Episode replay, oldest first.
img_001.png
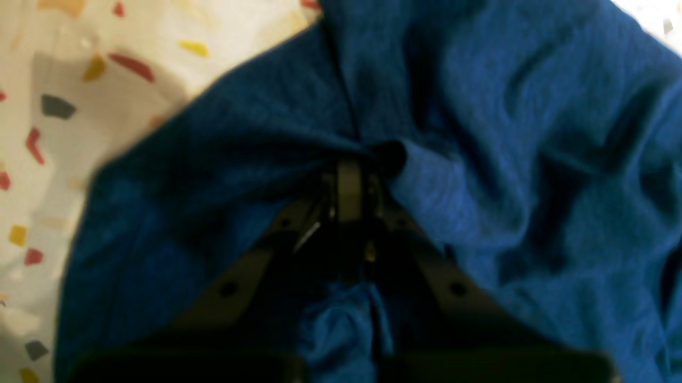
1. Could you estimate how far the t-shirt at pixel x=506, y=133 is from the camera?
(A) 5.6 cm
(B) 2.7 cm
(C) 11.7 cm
C
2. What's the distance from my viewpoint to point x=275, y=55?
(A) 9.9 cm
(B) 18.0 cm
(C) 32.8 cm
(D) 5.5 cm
A
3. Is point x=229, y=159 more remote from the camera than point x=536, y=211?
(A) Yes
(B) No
B
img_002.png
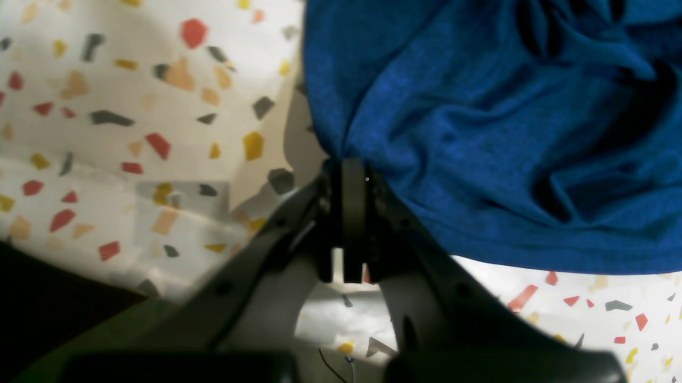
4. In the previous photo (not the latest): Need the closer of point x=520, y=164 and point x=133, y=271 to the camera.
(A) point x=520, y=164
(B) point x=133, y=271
B
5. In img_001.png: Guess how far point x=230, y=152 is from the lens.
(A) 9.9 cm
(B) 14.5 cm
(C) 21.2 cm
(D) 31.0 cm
A
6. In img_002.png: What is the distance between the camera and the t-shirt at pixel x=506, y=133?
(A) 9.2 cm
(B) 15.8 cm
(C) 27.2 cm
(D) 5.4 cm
B
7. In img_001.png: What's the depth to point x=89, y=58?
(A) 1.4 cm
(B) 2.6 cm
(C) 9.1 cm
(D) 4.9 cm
C
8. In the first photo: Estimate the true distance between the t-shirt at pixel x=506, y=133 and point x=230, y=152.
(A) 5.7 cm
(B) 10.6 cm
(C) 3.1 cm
B
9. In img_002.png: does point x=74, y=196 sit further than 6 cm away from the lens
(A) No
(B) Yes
B
